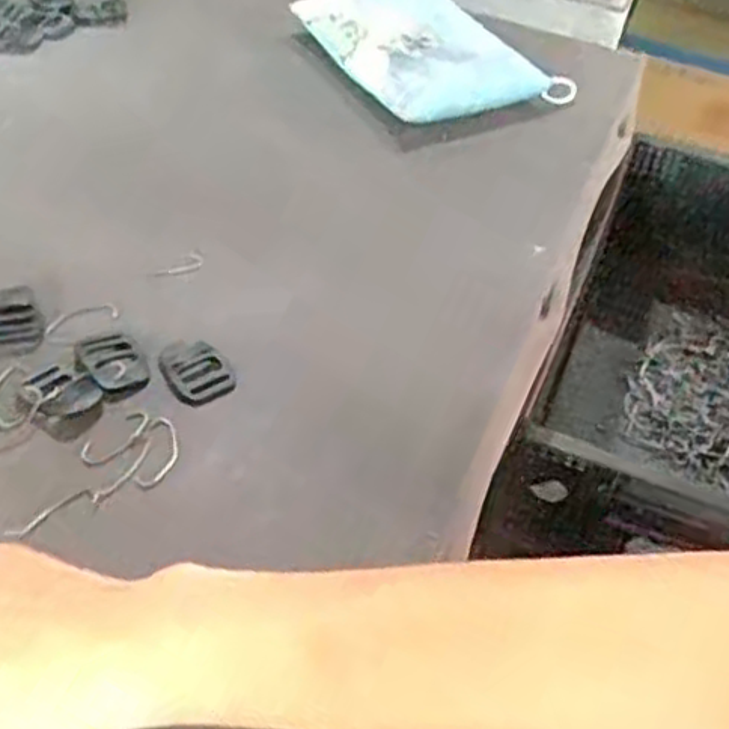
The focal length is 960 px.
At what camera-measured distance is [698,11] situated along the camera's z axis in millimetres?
1912

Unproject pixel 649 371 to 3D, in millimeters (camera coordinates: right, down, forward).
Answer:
(225, 5, 749)

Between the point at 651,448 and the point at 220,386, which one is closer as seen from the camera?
the point at 220,386

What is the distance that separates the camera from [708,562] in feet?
0.985

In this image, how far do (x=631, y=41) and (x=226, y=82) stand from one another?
132.5 centimetres

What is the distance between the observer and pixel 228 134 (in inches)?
24.36

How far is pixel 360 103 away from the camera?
2.135ft

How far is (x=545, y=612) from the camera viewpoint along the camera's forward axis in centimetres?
29.0

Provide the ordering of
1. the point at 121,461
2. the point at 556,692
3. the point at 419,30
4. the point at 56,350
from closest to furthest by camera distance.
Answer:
the point at 556,692 < the point at 121,461 < the point at 56,350 < the point at 419,30

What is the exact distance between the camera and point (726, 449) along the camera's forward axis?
2.249 ft

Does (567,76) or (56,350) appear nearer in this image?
(56,350)

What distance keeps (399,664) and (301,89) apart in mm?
459

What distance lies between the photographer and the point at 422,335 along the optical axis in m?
0.509

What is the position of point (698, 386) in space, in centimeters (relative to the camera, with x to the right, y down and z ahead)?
(25.4, 1.6, 72.5)

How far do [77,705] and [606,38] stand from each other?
167.8 cm

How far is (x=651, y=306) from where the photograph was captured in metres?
0.780

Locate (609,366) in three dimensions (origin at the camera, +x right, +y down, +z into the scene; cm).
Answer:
(19.2, 0.2, 74.7)

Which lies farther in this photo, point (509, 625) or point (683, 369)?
point (683, 369)

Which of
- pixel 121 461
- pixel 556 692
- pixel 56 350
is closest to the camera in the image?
pixel 556 692

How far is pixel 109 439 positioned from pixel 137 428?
1.4cm

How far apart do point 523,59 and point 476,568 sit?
45.1 cm

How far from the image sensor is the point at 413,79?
620 millimetres

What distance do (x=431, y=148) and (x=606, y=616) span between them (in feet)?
1.347
